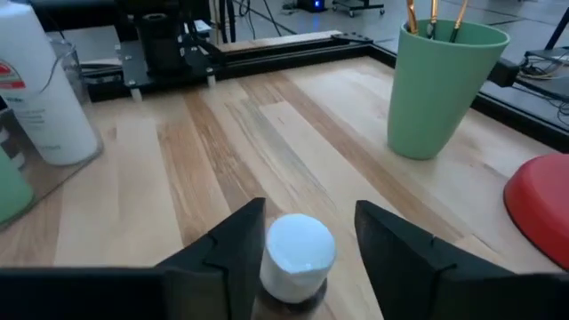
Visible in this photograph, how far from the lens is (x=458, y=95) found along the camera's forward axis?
0.25 m

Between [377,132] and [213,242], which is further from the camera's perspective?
[377,132]

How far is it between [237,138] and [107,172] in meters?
0.14

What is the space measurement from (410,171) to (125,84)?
0.37 m

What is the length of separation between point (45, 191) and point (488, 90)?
1.807 feet

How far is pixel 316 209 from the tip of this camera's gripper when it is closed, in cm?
14.5

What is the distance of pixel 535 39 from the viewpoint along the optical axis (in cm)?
292.6

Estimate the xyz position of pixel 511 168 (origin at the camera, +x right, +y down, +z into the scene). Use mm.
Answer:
(233, 6, 298)

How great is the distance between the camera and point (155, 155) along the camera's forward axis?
0.31 meters

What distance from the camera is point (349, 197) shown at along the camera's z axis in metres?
0.26

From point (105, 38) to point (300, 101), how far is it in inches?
20.24

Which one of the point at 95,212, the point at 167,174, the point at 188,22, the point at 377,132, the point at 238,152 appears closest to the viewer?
the point at 95,212

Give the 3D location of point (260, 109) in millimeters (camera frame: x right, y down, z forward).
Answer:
(-35, -70, 386)

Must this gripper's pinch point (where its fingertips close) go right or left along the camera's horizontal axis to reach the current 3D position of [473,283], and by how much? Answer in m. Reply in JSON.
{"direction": "right", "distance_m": 0.021}

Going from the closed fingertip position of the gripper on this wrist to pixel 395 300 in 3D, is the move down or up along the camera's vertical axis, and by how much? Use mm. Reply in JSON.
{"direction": "down", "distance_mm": 18}

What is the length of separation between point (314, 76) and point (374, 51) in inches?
6.23

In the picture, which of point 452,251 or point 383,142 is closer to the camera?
point 452,251

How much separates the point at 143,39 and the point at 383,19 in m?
4.44

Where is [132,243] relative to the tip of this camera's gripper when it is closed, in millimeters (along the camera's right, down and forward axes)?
(-129, 44, 114)

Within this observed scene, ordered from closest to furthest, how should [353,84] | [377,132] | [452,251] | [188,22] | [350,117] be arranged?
[452,251] → [377,132] → [350,117] → [188,22] → [353,84]

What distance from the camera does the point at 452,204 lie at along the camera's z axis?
10.12 inches

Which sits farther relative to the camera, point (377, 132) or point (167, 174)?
point (377, 132)

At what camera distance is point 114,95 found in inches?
15.97

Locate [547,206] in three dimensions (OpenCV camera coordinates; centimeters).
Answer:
(20.0, 3.4, 22.1)

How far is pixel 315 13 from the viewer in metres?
4.29

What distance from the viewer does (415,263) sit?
66 millimetres

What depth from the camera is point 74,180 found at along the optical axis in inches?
10.88
